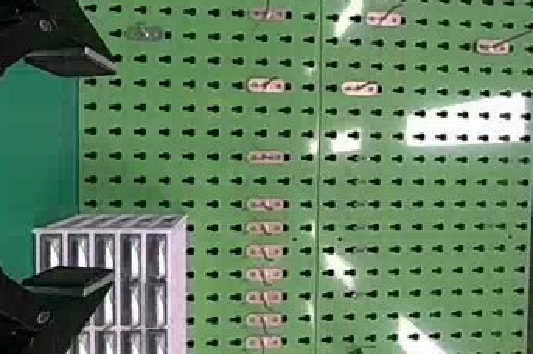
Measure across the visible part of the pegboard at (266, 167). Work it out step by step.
Actual size ≈ 97.5 cm
Opposite edges: (81, 167), (532, 167)
Size in the image = 532 - 81 = 451 px
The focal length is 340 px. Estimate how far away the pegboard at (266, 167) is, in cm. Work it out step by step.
Distance = focal length * actual size / size in the image = 340 * 97.5 / 451 = 73.5 cm
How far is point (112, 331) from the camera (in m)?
0.546
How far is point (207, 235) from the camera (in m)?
0.700
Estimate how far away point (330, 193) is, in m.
0.716
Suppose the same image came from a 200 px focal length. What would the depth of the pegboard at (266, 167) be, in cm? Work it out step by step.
Distance = focal length * actual size / size in the image = 200 * 97.5 / 451 = 43.2 cm
